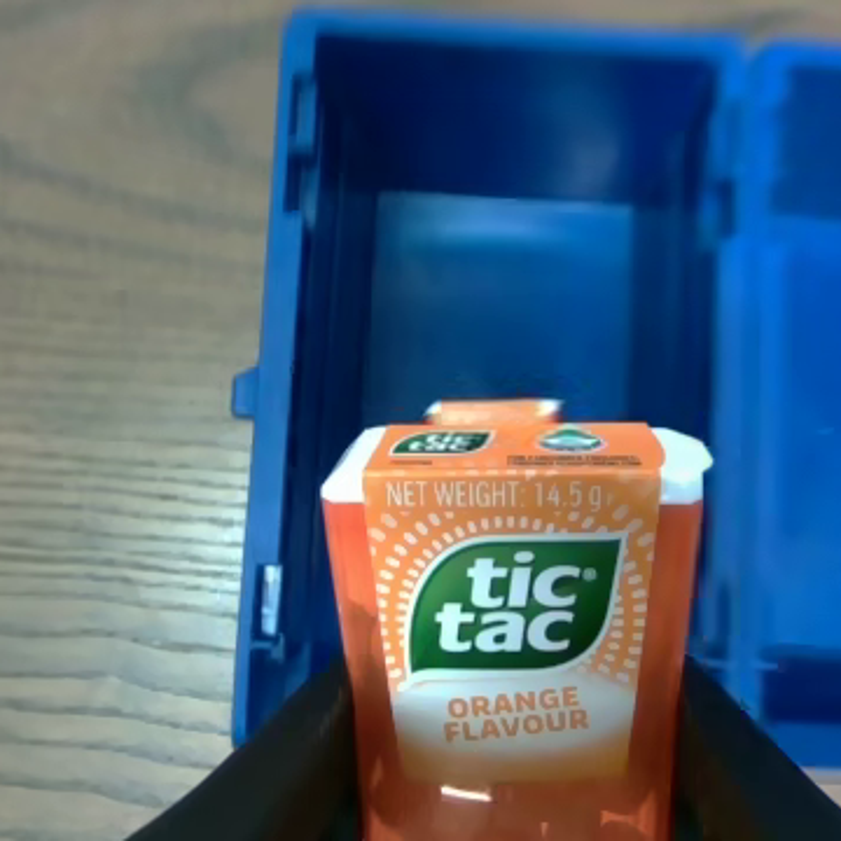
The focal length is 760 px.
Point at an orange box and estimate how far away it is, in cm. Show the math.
Location: (512, 529)
Edge pixels: (342, 631), (685, 631)
Apparent size = 685 - 342 = 343 px
True size ≈ 3.4 cm
Distance from the camera = focal length × true size / apparent size = 760 × 3.4 / 343 = 7.5 cm
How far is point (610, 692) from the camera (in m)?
0.076
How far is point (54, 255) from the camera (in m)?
0.234
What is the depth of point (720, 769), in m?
0.065
